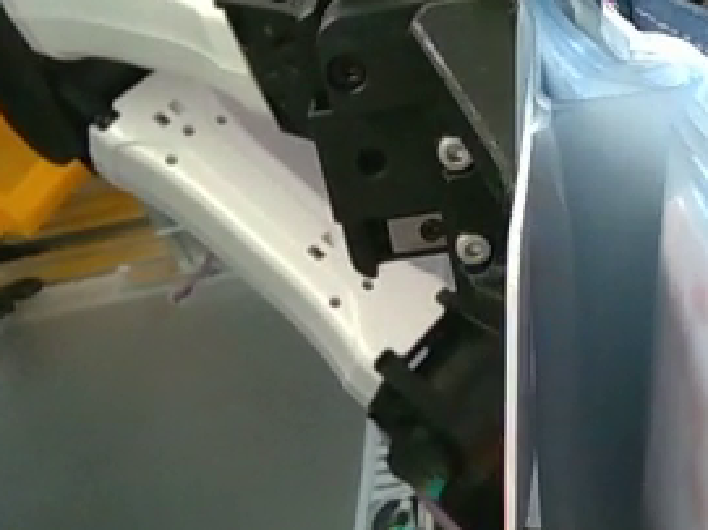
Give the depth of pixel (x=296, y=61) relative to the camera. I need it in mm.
346 millimeters
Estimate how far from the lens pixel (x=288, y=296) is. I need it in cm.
51.6 centimeters
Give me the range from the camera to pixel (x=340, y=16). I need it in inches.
7.7 inches
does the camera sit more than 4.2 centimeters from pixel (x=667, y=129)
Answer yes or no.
Yes
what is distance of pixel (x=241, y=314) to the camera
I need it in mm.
809 millimeters
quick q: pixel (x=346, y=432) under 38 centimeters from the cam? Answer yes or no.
No
